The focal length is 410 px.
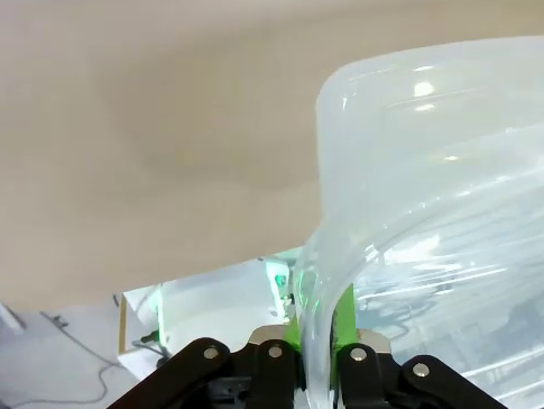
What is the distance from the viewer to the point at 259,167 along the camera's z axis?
0.902 feet

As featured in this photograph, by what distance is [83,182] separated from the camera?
0.833 feet

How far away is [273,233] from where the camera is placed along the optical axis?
0.310 metres

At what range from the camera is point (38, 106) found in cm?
21.8

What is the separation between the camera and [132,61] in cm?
21.7

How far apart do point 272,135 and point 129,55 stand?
10.4 cm

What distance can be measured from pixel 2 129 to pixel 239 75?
15.8 cm

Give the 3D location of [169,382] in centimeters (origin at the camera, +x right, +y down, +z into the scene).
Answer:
(-2.7, 4.6, 9.7)

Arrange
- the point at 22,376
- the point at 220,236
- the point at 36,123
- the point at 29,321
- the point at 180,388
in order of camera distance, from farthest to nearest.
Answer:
1. the point at 22,376
2. the point at 29,321
3. the point at 220,236
4. the point at 36,123
5. the point at 180,388

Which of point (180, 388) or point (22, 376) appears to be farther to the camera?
point (22, 376)

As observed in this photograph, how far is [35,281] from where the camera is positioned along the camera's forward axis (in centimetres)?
29.3

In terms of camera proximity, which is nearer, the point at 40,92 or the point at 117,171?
the point at 40,92

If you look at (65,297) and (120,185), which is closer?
(120,185)

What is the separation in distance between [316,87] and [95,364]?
1985 mm

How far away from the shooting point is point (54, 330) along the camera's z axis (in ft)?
5.295

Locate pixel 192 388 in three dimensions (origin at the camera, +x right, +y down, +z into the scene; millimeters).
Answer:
(-21, 47, 97)

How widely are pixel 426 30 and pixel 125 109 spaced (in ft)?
0.653

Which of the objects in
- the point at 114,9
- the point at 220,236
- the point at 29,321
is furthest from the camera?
the point at 29,321

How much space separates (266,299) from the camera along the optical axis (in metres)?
0.450

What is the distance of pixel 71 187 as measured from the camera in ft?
0.833

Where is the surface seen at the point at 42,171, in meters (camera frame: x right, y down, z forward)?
(-0.154, -0.022, 0.242)

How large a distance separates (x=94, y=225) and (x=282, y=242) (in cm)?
14.3

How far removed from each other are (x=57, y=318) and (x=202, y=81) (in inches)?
67.42
